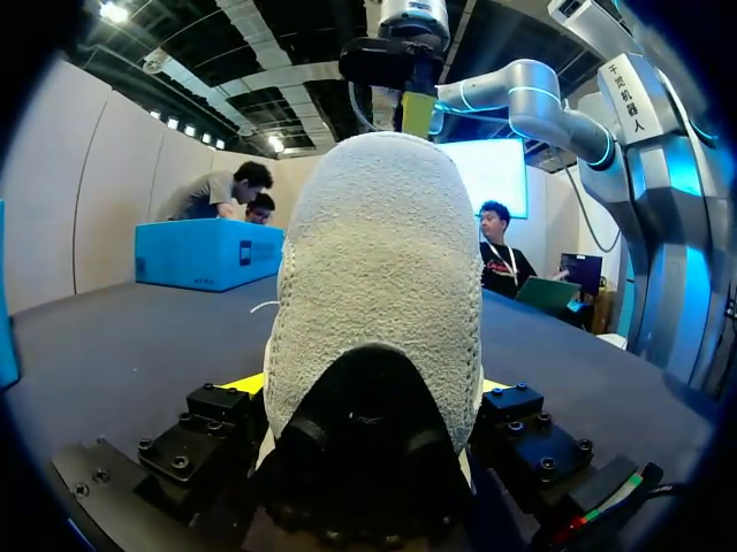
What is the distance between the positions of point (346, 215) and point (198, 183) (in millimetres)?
1285

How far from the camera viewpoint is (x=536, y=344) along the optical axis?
0.240 m

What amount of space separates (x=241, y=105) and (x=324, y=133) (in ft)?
6.344

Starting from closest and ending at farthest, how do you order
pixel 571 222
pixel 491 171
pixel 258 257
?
pixel 258 257 → pixel 491 171 → pixel 571 222

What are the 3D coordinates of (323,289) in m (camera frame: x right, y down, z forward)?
(-0.011, 0.002, 0.061)

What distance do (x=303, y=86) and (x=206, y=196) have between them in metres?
3.719

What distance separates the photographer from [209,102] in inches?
113.81

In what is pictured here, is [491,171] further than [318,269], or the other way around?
[491,171]

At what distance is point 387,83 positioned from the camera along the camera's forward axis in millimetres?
199

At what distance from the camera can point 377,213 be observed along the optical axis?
63mm

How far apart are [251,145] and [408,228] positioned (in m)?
6.054

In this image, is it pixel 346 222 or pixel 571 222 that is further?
pixel 571 222

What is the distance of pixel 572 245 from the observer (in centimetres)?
202.0

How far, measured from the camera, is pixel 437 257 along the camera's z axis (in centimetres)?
6.1

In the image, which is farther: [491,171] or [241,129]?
[241,129]

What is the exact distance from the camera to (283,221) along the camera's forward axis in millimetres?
2531

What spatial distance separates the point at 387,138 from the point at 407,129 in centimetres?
12.7

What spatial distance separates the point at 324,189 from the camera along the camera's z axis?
66 mm

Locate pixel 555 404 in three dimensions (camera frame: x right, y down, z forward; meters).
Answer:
(0.139, 0.090, 0.121)

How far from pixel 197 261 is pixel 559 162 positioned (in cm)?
441.0

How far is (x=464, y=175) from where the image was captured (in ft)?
5.615

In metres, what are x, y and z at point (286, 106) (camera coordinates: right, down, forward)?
(-1.587, -3.464, 3.709)

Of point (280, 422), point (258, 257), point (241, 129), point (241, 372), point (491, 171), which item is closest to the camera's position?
point (280, 422)
